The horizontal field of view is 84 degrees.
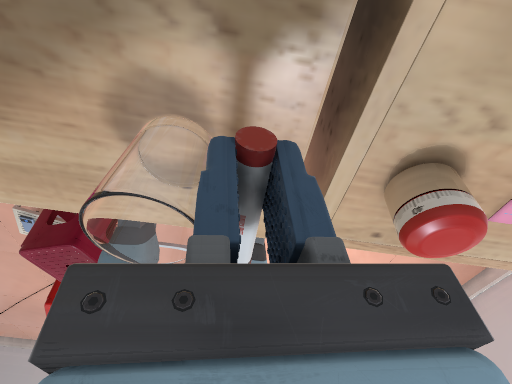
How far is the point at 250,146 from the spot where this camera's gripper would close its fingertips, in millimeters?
23

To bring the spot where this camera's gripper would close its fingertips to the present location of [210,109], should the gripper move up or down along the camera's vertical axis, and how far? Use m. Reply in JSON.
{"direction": "up", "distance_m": 0.054}

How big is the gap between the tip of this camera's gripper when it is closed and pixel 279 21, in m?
0.11

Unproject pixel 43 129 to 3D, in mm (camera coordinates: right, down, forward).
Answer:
(-181, -53, 241)

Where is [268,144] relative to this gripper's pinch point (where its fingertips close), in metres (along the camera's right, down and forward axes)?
(0.008, -0.009, -0.019)

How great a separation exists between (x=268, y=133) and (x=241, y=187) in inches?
1.01

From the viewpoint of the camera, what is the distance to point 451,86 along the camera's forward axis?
0.639 ft

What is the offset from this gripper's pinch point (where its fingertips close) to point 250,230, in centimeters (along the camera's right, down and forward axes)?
(0.0, 2.9, 1.4)

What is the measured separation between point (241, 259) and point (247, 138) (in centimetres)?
7.9

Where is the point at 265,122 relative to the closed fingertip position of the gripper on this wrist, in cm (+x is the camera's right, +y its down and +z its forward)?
(1.0, -4.5, 9.2)

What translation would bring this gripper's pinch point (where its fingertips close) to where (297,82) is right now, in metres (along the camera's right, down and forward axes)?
(0.032, -0.068, 0.068)

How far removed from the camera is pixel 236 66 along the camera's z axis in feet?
0.64

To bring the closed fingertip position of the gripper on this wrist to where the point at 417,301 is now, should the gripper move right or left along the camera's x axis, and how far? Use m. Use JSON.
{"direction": "right", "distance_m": 0.041}

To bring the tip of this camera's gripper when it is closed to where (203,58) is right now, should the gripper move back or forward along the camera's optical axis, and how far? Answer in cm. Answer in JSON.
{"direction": "forward", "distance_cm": 6.1}

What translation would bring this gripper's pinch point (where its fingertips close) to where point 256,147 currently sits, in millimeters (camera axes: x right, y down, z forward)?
(3, -8, -22)

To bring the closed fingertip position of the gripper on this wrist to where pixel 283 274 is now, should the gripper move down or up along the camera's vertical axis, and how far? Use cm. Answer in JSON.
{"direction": "down", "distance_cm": 2.9}

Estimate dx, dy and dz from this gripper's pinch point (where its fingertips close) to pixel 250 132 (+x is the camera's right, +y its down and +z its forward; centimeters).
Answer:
(0.1, -1.5, -1.5)

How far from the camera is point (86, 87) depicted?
0.21m

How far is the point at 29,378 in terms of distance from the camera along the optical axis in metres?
3.16
